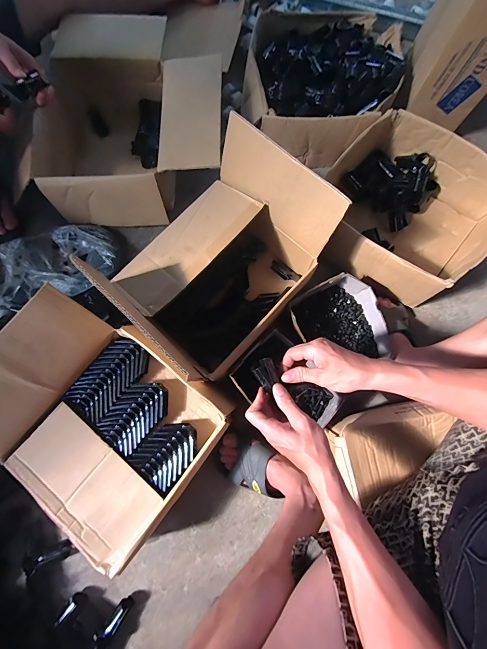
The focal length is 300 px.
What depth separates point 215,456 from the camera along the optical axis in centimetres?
62.2

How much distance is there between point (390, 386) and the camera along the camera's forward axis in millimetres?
390

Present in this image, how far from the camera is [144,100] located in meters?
0.79

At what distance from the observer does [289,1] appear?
0.84 m

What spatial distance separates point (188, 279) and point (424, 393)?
40.8 centimetres

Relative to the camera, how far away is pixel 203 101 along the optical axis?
651mm

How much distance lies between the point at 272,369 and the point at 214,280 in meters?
0.30

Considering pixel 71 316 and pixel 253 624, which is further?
pixel 71 316

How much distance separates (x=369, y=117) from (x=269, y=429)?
67.9 cm

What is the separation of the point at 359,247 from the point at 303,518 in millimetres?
505

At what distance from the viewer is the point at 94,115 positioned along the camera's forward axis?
777 mm

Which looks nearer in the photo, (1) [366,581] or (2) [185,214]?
(1) [366,581]

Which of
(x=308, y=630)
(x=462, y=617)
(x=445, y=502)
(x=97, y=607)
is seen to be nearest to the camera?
(x=462, y=617)

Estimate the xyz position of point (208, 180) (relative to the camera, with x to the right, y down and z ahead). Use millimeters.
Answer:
(-88, -361, 753)

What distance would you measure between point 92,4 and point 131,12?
0.290 ft

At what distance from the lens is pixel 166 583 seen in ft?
1.96

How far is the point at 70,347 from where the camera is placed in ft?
1.76

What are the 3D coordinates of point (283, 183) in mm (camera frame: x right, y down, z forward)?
(69, -245, 518)

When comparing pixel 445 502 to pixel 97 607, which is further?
pixel 97 607

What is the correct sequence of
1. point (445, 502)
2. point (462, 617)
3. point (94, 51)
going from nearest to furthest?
point (462, 617)
point (445, 502)
point (94, 51)

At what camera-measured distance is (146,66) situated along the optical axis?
71.5cm

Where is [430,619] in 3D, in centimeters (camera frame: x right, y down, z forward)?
(18.7, 29.5, 30.0)

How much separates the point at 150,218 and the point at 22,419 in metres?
0.50
